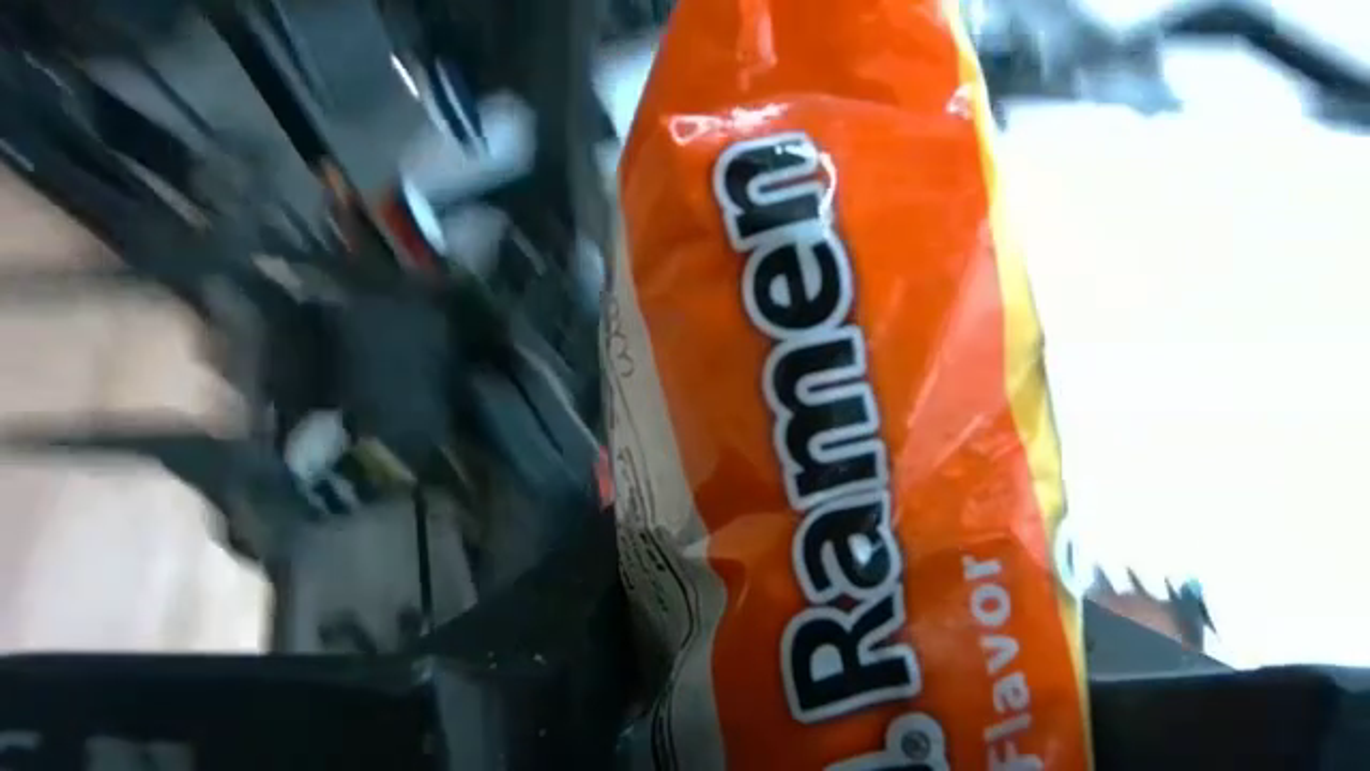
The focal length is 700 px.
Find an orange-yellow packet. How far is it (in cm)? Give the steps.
Pixel: (840, 461)
Opposite edges: (610, 406), (1042, 372)
Apparent span = √((1042 − 610)² + (406 − 372)²) = 433 px
Actual span ≈ 4.1 cm
Depth = focal length × actual span / apparent span = 700 × 4.1 / 433 = 6.6 cm
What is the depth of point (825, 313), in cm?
6.2
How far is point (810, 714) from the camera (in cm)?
6.0
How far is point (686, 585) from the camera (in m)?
0.065
